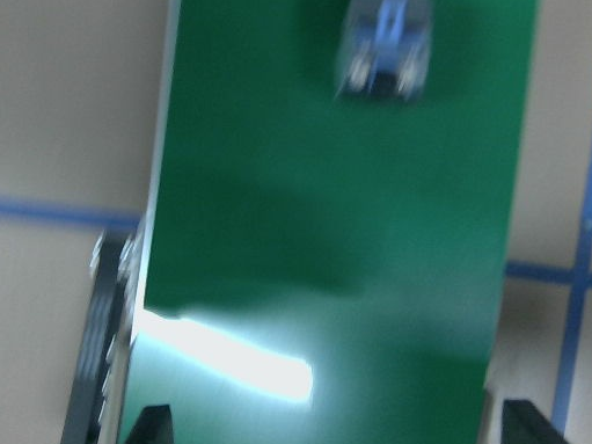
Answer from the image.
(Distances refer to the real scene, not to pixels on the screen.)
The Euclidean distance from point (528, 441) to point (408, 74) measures 13.8 cm.
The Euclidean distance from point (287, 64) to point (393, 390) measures 14.0 cm.
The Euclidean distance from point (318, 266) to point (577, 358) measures 19.2 cm.
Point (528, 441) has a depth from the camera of 12.7 cm.
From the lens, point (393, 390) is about 22.3 cm away.
